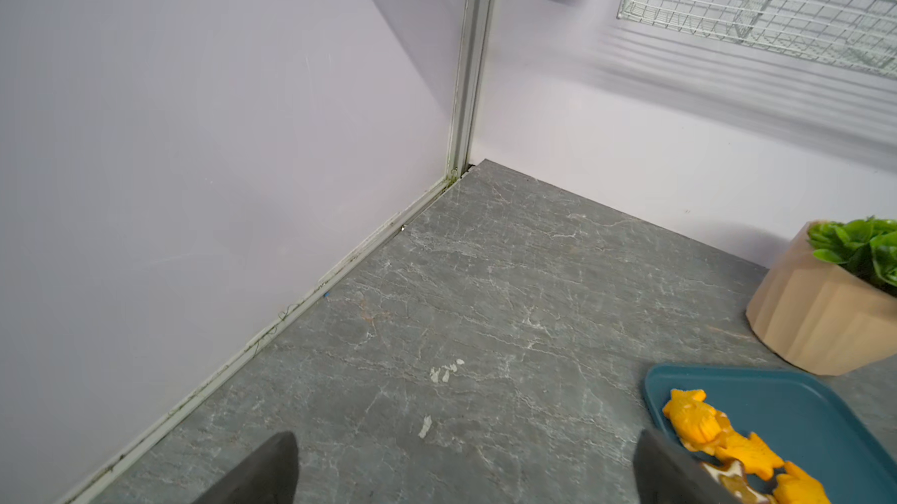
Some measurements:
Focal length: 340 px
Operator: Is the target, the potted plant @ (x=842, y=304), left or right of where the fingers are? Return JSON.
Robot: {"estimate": "right"}
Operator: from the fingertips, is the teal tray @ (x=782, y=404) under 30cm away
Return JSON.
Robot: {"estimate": false}
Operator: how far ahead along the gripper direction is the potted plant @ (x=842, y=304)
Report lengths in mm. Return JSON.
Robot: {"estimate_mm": 210}
